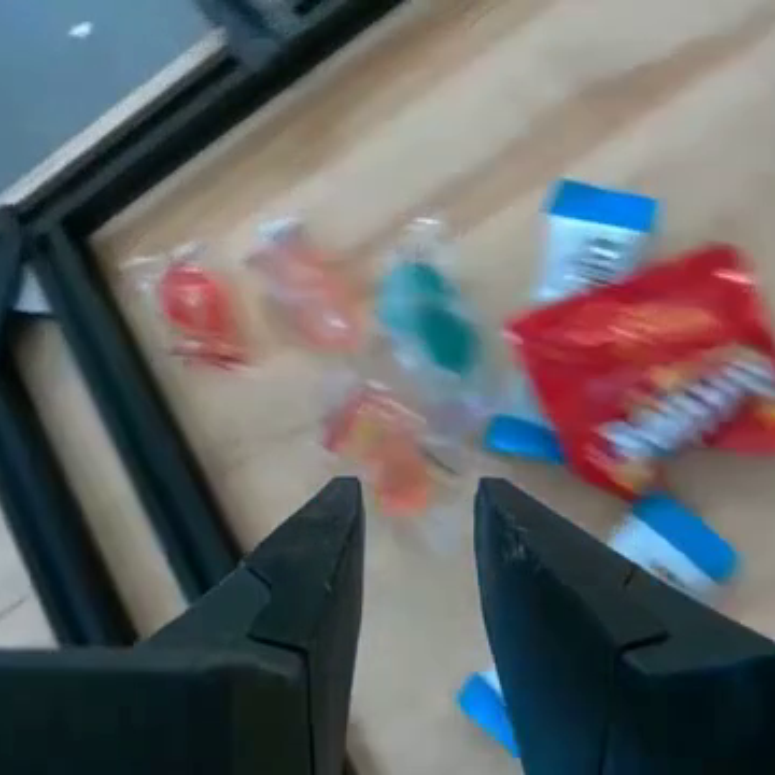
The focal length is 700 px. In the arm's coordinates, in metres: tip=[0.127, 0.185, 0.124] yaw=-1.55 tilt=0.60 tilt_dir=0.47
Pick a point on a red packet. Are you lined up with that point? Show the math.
Red packet: at (655, 358)
Going straight down, the gripper lands at: (508, 518)
Gap right in the image ≈ 0.050 m
Gap up in the image ≈ 0.050 m
Image right, in the arm's axes = (cos(yaw), sin(yaw)) = (cos(-1.55), sin(-1.55)) = (0.021, -1.000)
Image up, in the arm's axes = (-sin(yaw), cos(yaw)) = (1.000, 0.021)
Move = gap right · image right + gap up · image up = 0.050 · (0.021, -1.000) + 0.050 · (1.000, 0.021) = (0.051, -0.049) m
Goal = tip + move = (0.127, 0.185) + (0.051, -0.049) = (0.178, 0.136) m
Length of the move = √(0.051² + (-0.049)²) = 0.071 m
Lined up (within 0.02 m)? 0.071 ≥ 0.02, so no
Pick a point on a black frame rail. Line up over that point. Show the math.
Black frame rail: at (29, 240)
Going straight down, the gripper lands at: (508, 518)
Gap right in the image ≈ -0.187 m
Gap up in the image ≈ 0.114 m
Image right, in the arm's axes = (cos(yaw), sin(yaw)) = (cos(-1.55), sin(-1.55)) = (0.021, -1.000)
Image up, in the arm's axes = (-sin(yaw), cos(yaw)) = (1.000, 0.021)
Move = gap right · image right + gap up · image up = -0.187 · (0.021, -1.000) + 0.114 · (1.000, 0.021) = (0.110, 0.189) m
Goal = tip + move = (0.127, 0.185) + (0.110, 0.189) = (0.237, 0.374) m
Length of the move = √(0.110² + 0.189²) = 0.219 m
Already lined up (within 0.02 m)? 0.219 ≥ 0.02, so no
